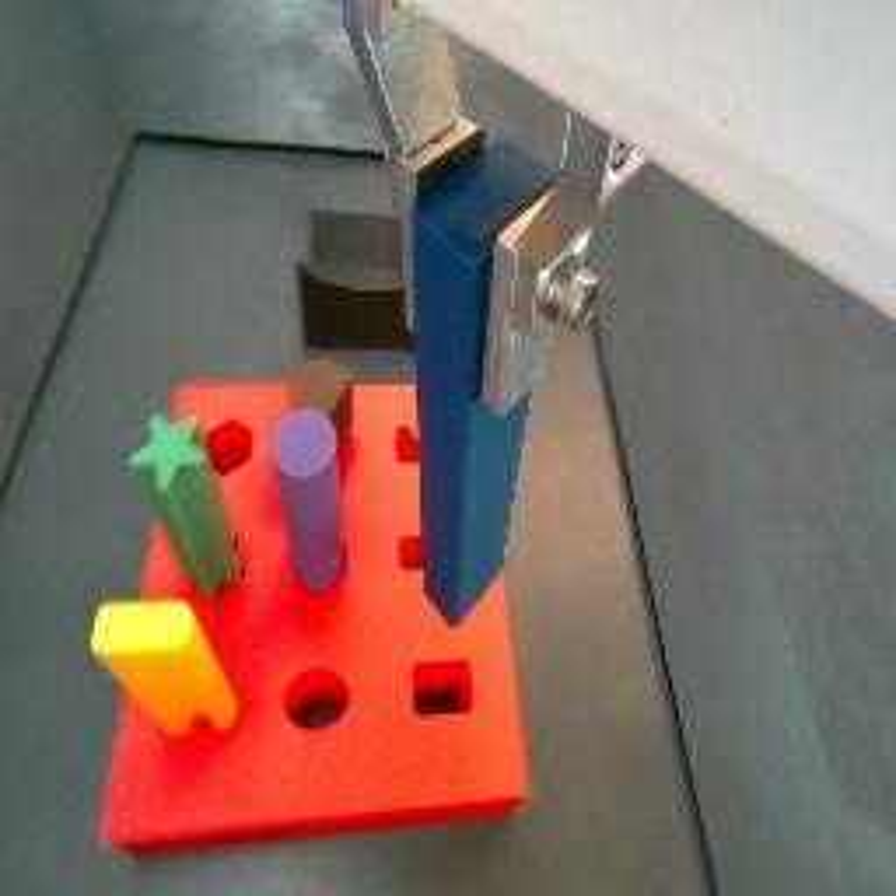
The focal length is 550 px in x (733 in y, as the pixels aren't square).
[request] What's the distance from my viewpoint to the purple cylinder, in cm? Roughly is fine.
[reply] ~28 cm
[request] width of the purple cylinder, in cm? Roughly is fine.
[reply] ~3 cm
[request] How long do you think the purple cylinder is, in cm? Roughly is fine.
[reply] ~10 cm
